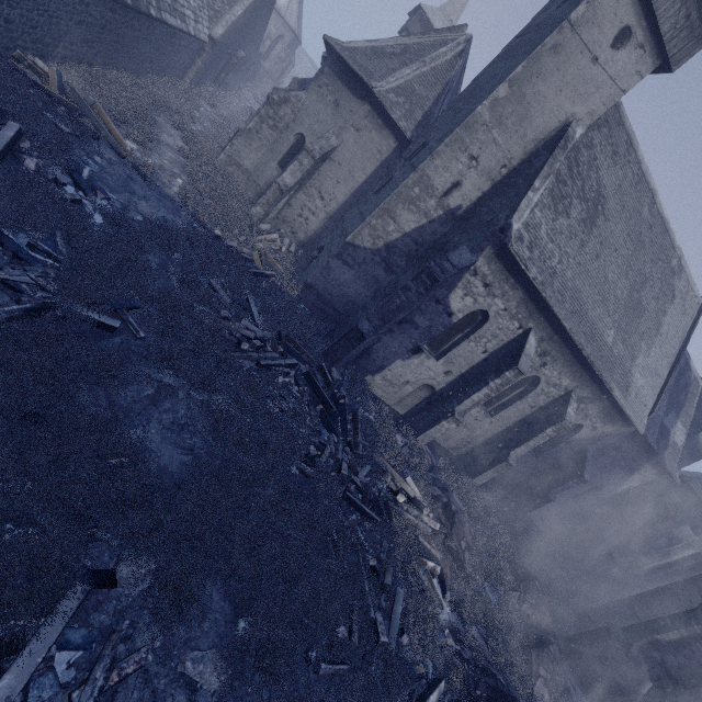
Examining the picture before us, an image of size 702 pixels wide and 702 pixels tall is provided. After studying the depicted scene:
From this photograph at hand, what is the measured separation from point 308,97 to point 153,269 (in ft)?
40.0

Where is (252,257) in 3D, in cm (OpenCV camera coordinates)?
(-368, -352, 1316)

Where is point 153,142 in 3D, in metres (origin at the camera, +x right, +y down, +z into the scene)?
(-7.54, -7.96, 13.37)

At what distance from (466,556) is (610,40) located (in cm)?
1616

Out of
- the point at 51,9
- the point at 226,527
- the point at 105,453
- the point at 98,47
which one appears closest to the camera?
the point at 105,453

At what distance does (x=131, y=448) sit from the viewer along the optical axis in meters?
5.49

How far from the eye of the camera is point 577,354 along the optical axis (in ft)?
45.9

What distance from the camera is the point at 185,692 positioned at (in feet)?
14.5

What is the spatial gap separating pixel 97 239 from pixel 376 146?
11.9m

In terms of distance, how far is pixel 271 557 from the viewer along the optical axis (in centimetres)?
616

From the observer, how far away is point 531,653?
33.8ft

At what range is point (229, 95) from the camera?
29094 mm

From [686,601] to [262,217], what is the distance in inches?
887

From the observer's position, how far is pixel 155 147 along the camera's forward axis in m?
12.6

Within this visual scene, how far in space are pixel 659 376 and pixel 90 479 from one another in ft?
72.0

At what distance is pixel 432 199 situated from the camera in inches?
493

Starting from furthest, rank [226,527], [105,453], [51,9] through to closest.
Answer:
[51,9] > [226,527] > [105,453]

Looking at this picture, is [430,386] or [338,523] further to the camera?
[430,386]

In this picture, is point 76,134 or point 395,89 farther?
point 395,89

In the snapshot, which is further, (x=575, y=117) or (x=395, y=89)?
(x=395, y=89)

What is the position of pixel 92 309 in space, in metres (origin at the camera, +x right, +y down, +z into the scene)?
(-4.87, -0.78, 6.62)

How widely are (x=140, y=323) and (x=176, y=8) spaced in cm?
1691

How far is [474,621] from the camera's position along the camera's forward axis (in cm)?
966
